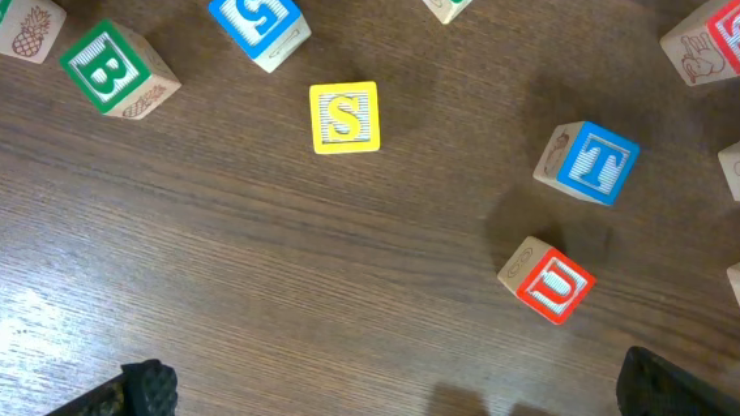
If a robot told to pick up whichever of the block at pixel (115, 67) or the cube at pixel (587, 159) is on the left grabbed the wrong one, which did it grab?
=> The cube
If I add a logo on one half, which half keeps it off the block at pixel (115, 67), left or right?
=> Right
